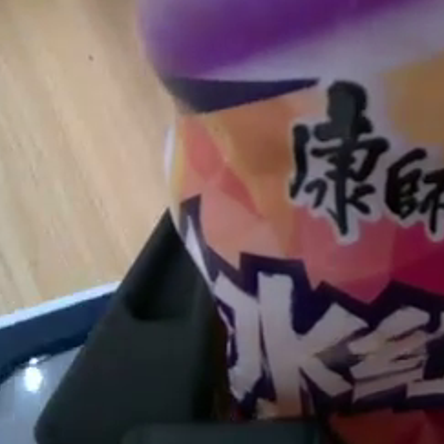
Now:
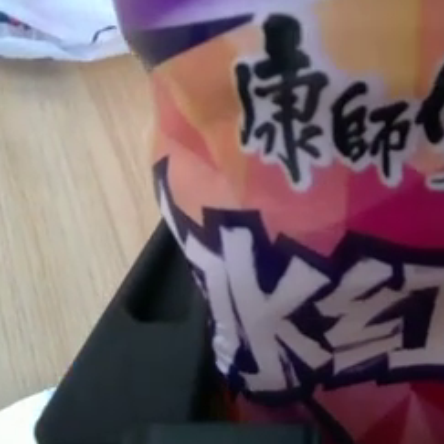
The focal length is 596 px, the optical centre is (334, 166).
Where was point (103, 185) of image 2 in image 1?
out of view
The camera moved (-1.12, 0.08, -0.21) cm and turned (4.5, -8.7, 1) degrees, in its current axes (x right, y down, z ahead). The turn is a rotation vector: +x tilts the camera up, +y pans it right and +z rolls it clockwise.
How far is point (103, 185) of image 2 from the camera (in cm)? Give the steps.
Match in image 1: out of view, so can't triangulate
Depth ~ 26.3 cm
